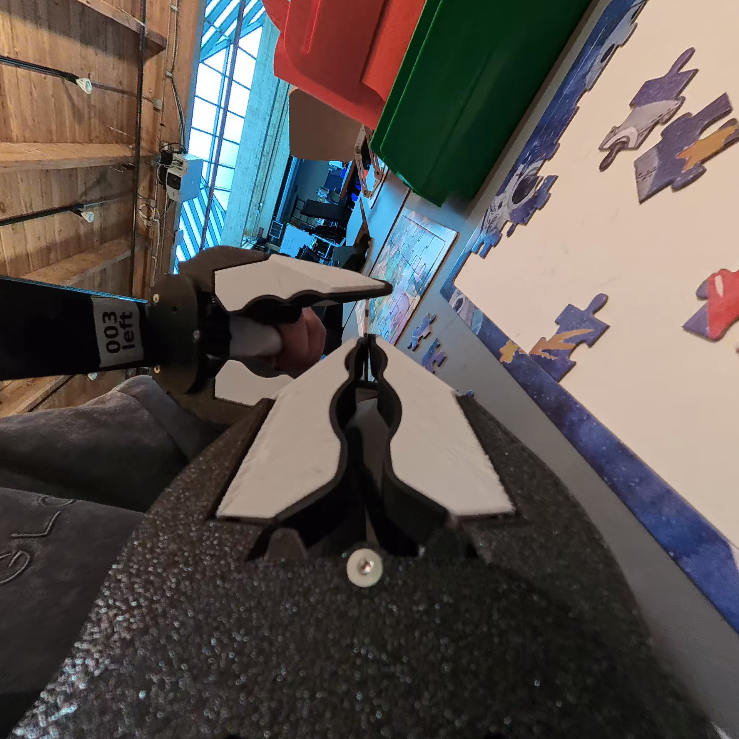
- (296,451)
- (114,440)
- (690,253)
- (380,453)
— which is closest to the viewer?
(296,451)

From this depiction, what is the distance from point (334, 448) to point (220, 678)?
0.04 meters

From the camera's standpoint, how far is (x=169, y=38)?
3647 millimetres

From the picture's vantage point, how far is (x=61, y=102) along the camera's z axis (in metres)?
2.99

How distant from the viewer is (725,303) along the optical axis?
0.10 m

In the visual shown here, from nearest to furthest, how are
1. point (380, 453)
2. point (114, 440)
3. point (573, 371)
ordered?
point (573, 371) < point (380, 453) < point (114, 440)

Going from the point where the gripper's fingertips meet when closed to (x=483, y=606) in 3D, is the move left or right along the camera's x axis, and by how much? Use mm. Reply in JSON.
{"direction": "right", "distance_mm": 18}

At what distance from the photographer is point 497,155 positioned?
0.29 metres

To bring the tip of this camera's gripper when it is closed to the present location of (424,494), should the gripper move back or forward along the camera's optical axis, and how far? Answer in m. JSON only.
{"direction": "back", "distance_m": 0.085}

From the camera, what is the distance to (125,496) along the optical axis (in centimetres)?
32.1

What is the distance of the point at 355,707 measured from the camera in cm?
3.8

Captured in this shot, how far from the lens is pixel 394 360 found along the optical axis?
0.369 ft

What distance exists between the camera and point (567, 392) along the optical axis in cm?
14.2

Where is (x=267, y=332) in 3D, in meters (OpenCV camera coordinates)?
(-0.066, -0.024, 0.201)

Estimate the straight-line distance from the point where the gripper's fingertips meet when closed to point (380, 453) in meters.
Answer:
0.18

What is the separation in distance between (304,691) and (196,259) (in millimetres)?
198

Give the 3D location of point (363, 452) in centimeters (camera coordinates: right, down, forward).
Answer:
(-0.7, 9.1, 34.3)

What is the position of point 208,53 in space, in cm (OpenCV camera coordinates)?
(-239.2, -467.9, 459.3)

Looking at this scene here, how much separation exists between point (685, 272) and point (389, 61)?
542 millimetres

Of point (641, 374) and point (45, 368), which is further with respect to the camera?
point (45, 368)

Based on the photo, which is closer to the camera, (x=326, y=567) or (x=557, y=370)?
(x=326, y=567)

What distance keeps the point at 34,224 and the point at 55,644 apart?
4678 mm

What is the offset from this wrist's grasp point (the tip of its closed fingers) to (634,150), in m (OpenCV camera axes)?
(0.132, -0.093, 0.001)

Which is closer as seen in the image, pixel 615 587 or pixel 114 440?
pixel 615 587

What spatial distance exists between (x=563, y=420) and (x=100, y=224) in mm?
5714

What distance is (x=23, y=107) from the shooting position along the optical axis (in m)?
2.68

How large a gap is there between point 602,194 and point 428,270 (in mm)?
199
